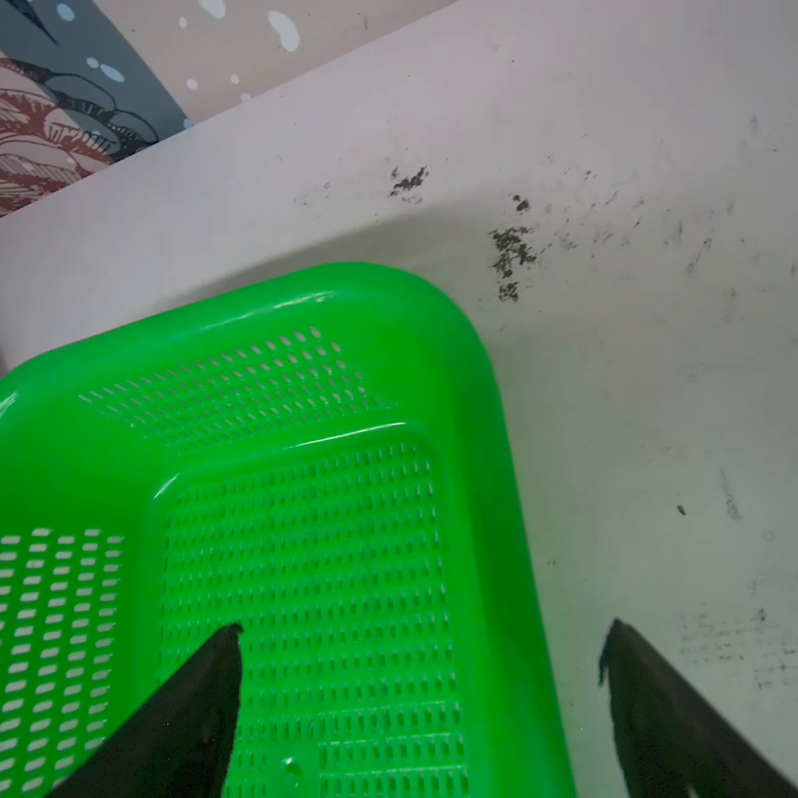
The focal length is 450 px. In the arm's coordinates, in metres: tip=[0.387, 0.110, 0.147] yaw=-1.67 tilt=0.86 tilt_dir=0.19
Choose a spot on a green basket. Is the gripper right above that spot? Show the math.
Green basket: at (252, 461)
Spot straight below the gripper: (508, 602)
Gap right in the picture ≈ -0.147 m
Gap up in the picture ≈ 0.072 m
Picture right, in the arm's axes = (cos(yaw), sin(yaw)) = (cos(-1.67), sin(-1.67)) = (-0.099, -0.995)
Picture up, in the arm's axes = (-sin(yaw), cos(yaw)) = (0.995, -0.099)
Move = gap right · picture right + gap up · picture up = -0.147 · (-0.099, -0.995) + 0.072 · (0.995, -0.099) = (0.086, 0.139) m
Target = tip + move = (0.387, 0.110) + (0.086, 0.139) = (0.473, 0.249) m
Length of the move = √(0.086² + 0.139²) = 0.163 m
Lined up (within 0.02 m)? 0.163 ≥ 0.02, so no
